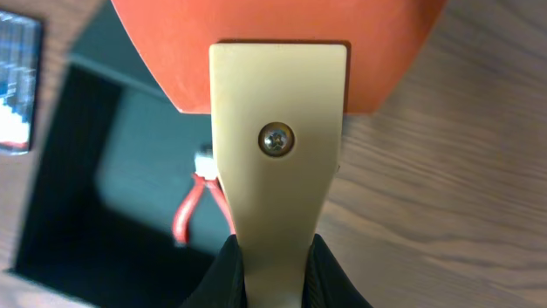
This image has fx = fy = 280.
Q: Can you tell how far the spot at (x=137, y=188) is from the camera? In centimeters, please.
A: 29.0 centimeters.
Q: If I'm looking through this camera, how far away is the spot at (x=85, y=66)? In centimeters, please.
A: 19.6 centimeters.
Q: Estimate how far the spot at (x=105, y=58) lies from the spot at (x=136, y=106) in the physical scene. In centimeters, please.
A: 8.4 centimeters.
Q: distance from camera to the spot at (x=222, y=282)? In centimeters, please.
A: 6.6 centimeters.
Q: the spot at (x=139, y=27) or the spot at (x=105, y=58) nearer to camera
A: The spot at (x=139, y=27).
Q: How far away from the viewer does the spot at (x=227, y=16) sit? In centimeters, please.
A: 6.5 centimeters.
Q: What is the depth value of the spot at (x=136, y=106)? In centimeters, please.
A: 27.6 centimeters.
